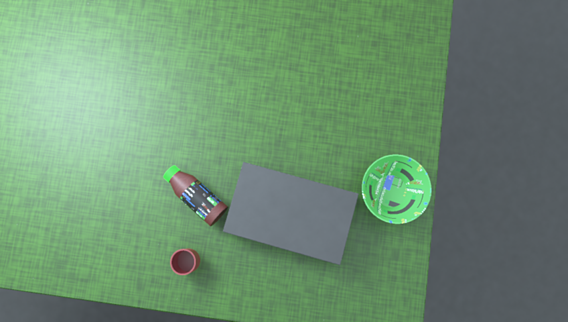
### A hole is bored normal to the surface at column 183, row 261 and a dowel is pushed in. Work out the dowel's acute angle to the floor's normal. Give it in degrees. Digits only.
0

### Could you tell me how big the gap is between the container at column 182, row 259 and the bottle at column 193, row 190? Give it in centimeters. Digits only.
5.2

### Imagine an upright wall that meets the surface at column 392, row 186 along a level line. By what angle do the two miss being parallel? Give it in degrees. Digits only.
90

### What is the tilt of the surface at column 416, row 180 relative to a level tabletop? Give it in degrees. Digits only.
59

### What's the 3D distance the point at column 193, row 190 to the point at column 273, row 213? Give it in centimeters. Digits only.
14.5

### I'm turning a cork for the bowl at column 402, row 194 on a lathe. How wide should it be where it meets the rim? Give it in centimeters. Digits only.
11.4

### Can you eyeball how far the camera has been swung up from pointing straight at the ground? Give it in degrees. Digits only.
8

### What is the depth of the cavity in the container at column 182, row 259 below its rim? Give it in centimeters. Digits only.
4.3

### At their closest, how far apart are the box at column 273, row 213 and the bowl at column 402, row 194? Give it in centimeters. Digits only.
0.6

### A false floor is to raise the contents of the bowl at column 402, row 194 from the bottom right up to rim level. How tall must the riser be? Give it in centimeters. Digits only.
5.0

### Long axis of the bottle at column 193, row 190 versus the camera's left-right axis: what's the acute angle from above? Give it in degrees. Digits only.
41

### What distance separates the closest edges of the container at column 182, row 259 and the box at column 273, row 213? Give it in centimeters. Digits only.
6.3

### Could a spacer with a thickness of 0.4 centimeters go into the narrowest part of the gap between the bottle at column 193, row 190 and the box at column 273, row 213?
yep

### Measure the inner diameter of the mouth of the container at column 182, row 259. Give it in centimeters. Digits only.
3.9

